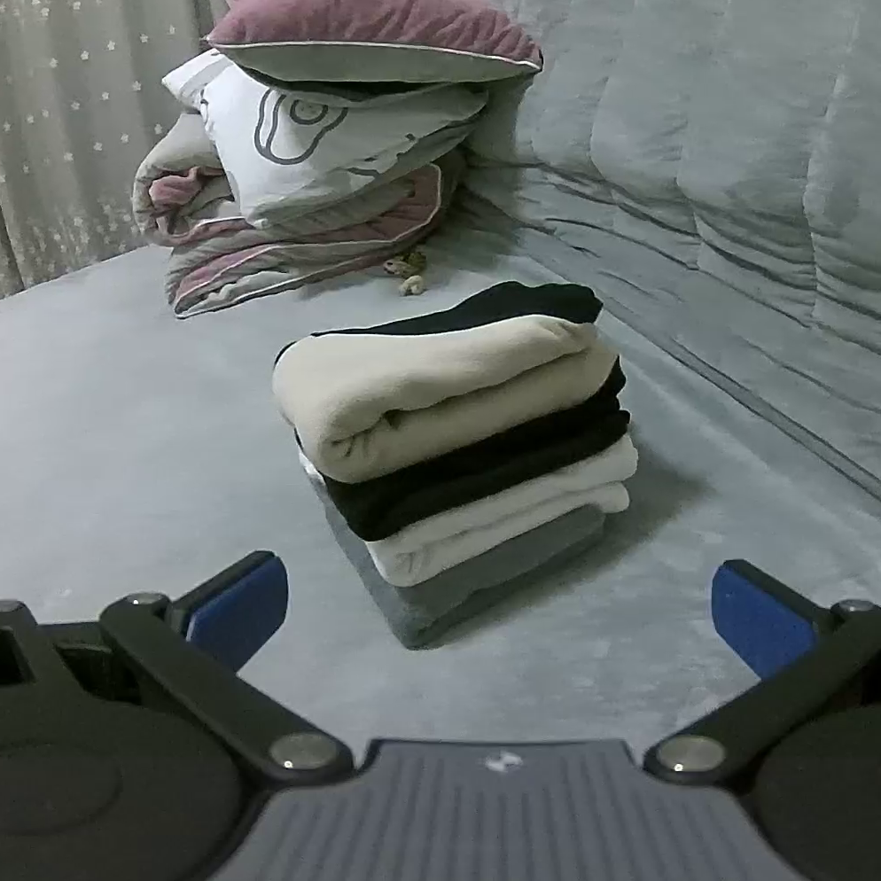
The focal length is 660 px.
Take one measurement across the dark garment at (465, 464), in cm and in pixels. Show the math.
True size ~ 18.0 cm
Opposite edges: (340, 514), (618, 405)
Size in the image = sqrt((618 - 340)**2 + (514 - 405)**2) = 299 px
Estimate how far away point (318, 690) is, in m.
0.348
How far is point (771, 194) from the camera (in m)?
0.448
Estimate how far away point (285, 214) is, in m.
0.830
